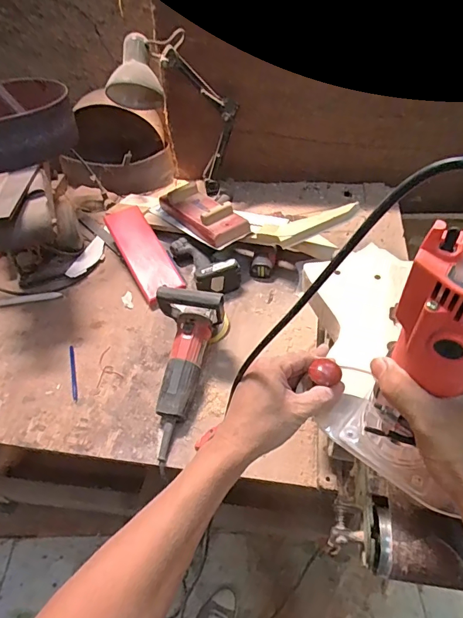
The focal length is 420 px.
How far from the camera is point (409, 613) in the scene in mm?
1125

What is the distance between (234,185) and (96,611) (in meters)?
1.127

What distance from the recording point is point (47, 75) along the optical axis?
116.0 centimetres

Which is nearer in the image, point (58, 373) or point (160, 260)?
point (58, 373)

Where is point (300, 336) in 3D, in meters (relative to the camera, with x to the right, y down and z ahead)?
(0.146, 0.057, 0.876)

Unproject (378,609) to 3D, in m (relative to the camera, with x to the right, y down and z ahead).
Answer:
(0.400, 0.818, 1.133)

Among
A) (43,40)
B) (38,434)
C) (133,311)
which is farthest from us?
(43,40)

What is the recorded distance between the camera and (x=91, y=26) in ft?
3.564

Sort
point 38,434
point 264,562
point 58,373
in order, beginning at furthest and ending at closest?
point 264,562
point 58,373
point 38,434

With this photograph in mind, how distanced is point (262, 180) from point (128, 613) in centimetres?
110.0

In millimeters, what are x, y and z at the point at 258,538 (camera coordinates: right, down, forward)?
(82, 692, 1255)

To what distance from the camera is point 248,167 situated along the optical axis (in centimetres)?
116.9

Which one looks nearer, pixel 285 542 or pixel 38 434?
pixel 38 434

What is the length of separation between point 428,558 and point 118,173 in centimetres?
116.4

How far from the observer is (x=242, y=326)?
90.3cm

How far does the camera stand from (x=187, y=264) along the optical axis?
104.4 centimetres

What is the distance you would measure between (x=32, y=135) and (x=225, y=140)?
465mm

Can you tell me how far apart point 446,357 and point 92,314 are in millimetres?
830

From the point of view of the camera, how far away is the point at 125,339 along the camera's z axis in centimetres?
90.2

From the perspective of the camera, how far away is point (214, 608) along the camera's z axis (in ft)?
3.626

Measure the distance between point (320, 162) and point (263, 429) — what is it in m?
0.979

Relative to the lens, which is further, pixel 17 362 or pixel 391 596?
pixel 391 596

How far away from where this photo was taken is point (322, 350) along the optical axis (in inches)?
18.50
